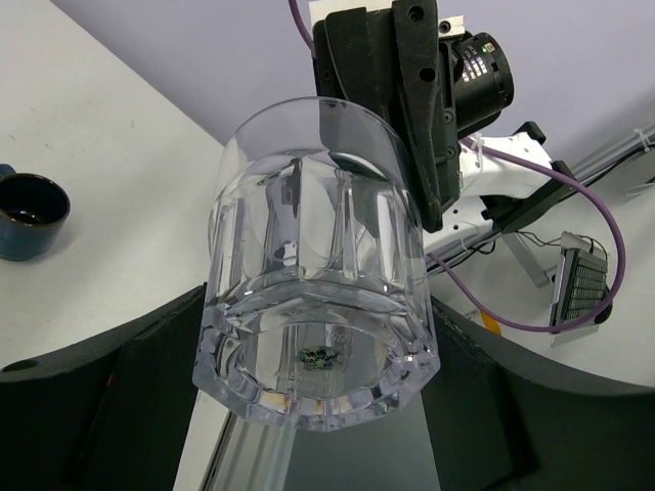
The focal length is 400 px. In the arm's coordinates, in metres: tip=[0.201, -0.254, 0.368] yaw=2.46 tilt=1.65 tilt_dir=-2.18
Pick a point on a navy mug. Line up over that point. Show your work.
Navy mug: pixel (35, 207)
Going straight down, the gripper lands at: (310, 295)
Gap right in the image ~ -0.141 m
Gap up in the image ~ 0.234 m
Image right, in the arm's axes = (cos(yaw), sin(yaw)) = (cos(2.46), sin(2.46)) = (-0.777, 0.630)
Image up, in the arm's axes = (-sin(yaw), cos(yaw)) = (-0.630, -0.777)
Move = gap right * image right + gap up * image up = -0.141 * (-0.777, 0.630) + 0.234 * (-0.630, -0.777) = (-0.038, -0.271) m
New position = tip + move = (0.201, -0.254) + (-0.038, -0.271) = (0.163, -0.525) m
Distance to move = sqrt((-0.038)**2 + (-0.271)**2) = 0.274 m
Lined up before the move (within 0.02 m)? 0.274 >= 0.02, so no
